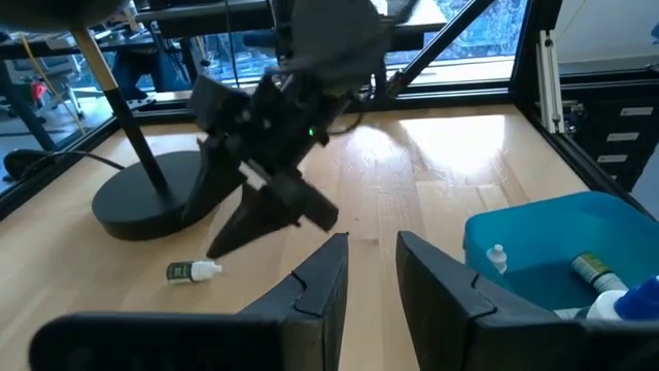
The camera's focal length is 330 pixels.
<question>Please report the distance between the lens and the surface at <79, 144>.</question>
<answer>54.8cm.</answer>
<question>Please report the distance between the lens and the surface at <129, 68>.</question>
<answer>214.7cm.</answer>
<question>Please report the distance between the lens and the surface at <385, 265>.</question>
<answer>31.4cm.</answer>
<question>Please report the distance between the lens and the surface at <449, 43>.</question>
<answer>49.9cm.</answer>
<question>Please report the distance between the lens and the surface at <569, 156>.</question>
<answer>41.7cm.</answer>
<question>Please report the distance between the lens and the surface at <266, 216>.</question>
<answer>27.5cm.</answer>
